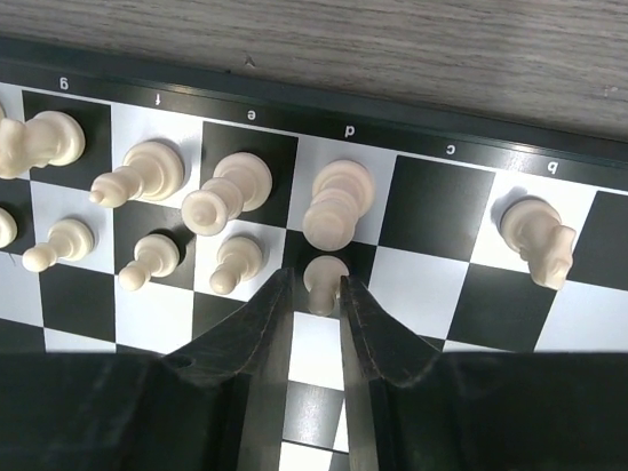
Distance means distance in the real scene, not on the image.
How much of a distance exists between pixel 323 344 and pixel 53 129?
117 mm

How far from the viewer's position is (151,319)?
176 millimetres

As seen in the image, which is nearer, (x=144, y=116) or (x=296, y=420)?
(x=144, y=116)

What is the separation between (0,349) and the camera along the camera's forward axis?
0.193 meters

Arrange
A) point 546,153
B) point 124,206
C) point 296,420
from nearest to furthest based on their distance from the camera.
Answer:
point 546,153, point 124,206, point 296,420

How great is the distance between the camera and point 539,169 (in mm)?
136

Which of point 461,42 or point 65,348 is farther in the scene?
point 65,348

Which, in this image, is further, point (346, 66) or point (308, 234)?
point (346, 66)

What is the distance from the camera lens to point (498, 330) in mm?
158

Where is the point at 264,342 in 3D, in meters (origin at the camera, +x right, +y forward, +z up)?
(-0.010, 0.087, -0.021)

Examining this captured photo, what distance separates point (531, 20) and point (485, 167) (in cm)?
4.8

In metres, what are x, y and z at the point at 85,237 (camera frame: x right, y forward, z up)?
(-0.083, 0.163, -0.001)

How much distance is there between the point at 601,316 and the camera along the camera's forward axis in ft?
0.495

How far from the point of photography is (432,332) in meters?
0.161

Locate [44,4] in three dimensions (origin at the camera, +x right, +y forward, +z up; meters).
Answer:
(-0.093, 0.154, 0.080)

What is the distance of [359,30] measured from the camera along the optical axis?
0.144 m

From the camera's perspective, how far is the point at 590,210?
138 millimetres

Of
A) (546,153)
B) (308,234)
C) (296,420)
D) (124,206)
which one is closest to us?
(308,234)

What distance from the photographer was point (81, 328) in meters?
0.182

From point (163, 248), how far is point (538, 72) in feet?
0.452

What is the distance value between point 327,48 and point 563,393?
13.7 cm

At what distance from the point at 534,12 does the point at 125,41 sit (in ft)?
0.444

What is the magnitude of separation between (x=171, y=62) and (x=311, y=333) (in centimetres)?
10.9
